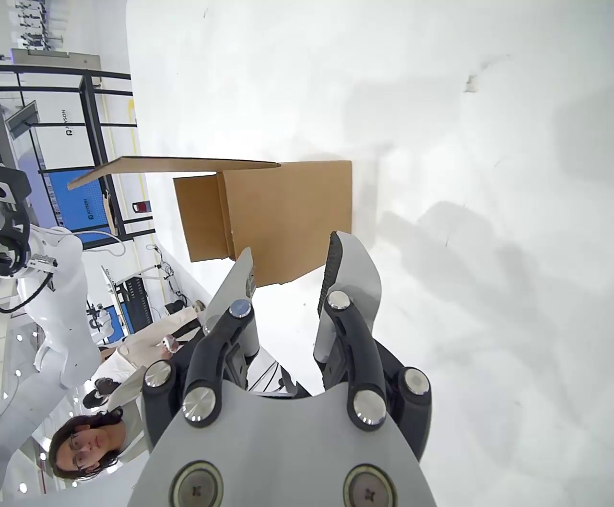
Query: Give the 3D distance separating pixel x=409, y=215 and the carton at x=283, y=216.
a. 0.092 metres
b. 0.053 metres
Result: a
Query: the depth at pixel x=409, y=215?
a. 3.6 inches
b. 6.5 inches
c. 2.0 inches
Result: b
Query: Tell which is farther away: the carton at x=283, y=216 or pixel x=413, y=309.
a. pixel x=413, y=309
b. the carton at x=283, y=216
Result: a
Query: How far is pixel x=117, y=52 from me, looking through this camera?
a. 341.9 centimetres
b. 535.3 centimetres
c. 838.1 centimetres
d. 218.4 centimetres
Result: d
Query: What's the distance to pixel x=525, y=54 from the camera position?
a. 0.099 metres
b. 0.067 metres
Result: a
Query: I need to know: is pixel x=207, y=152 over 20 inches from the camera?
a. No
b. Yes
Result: a
